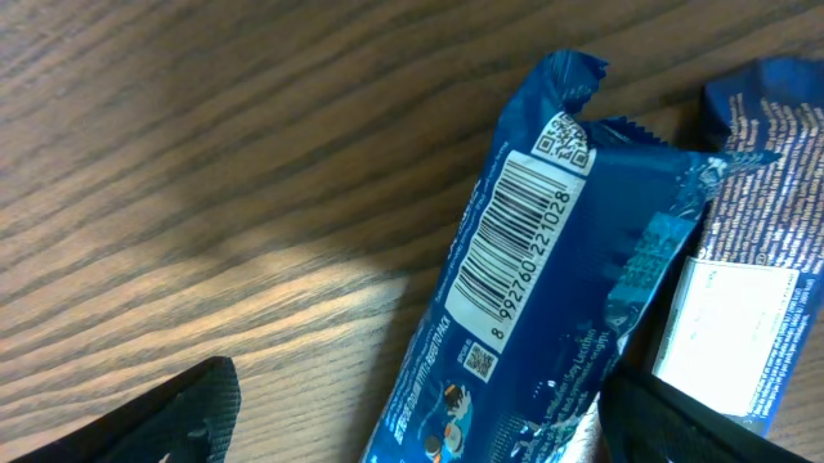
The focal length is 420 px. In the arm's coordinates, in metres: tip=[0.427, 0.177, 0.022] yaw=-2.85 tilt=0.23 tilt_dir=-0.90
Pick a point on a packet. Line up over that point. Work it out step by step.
Packet: at (585, 207)
Going straight down, the gripper lands at: (412, 367)
Gap right in the picture ≈ 0.032 m
Gap up in the picture ≈ 0.041 m
Picture right, in the arm's axes = (cos(yaw), sin(yaw)) = (cos(-2.85), sin(-2.85)) = (-0.958, -0.287)
Picture up, in the arm's axes = (-sin(yaw), cos(yaw)) = (0.287, -0.958)
Move = gap right × picture right + gap up × picture up = 0.032 × (-0.958, -0.287) + 0.041 × (0.287, -0.958) = (-0.019, -0.048) m
New position = tip + move = (0.427, 0.177) + (-0.019, -0.048) = (0.408, 0.129) m
Length of the move = √((-0.019)² + (-0.048)²) = 0.052 m
Lined up already (within 0.02 m)? 0.052 ≥ 0.02, so no
